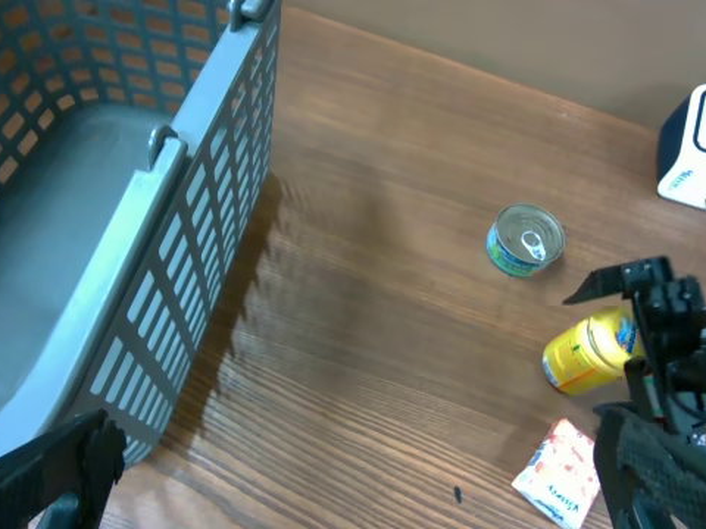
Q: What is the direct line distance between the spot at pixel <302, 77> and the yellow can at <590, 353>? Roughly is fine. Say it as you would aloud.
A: Four hundred seventy-nine millimetres
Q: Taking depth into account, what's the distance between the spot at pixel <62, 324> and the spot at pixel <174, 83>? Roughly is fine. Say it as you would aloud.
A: Three hundred ninety-nine millimetres
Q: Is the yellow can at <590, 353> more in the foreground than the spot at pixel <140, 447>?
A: No
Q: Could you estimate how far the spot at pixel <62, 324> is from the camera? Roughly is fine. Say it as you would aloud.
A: One hundred fifty-six millimetres
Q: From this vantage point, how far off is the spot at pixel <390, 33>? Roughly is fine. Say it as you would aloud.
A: Six hundred eighty-four millimetres
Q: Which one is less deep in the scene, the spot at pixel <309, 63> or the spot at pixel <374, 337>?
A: The spot at pixel <374, 337>
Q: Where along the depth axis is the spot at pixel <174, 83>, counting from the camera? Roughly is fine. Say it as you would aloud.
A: Four hundred eighty-eight millimetres
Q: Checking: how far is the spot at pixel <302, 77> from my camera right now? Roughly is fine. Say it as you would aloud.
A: Six hundred twenty-nine millimetres
